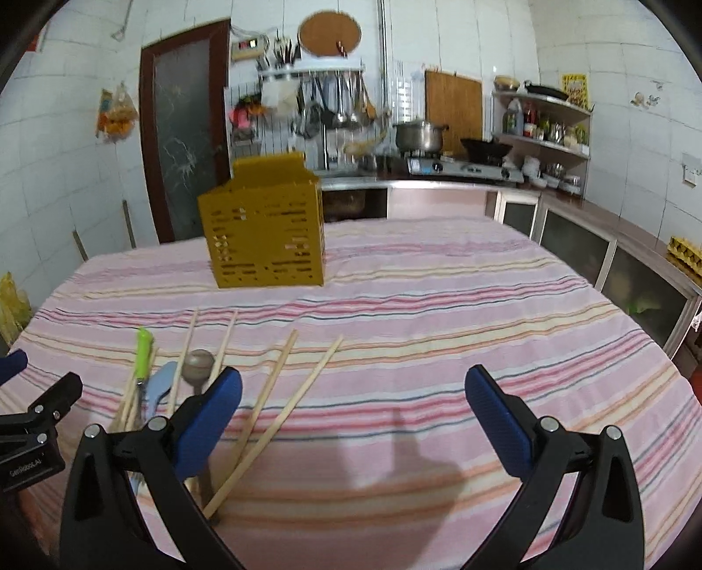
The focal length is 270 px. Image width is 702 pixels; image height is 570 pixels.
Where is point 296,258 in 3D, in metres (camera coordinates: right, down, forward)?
(-0.068, -0.037, 0.331)

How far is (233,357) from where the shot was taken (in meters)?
0.233

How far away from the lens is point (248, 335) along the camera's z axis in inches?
10.25

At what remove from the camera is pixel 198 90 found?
1.115m

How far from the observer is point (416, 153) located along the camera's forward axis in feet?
3.892

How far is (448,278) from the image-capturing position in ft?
1.146

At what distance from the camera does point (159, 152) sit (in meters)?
1.259

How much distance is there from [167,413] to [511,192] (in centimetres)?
150.6

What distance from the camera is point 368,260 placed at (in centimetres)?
39.5

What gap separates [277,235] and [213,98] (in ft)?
5.100

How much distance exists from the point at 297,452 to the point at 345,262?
0.919 ft

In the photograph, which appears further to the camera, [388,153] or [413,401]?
[388,153]

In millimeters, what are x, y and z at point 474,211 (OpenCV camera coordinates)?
(627, -393, 1254)

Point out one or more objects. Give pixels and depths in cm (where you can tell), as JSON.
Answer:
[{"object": "black wok", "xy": [484, 149], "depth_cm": 119.4}, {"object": "steel pot", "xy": [419, 136], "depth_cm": 112.5}, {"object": "round board", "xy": [330, 33]}, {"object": "pink striped cloth", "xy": [438, 316], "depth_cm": 27.9}]

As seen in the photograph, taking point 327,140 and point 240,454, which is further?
point 327,140

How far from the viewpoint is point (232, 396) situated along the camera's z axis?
0.303 ft

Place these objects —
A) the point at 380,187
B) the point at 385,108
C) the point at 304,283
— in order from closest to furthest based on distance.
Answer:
1. the point at 304,283
2. the point at 380,187
3. the point at 385,108

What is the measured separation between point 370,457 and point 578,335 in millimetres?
263
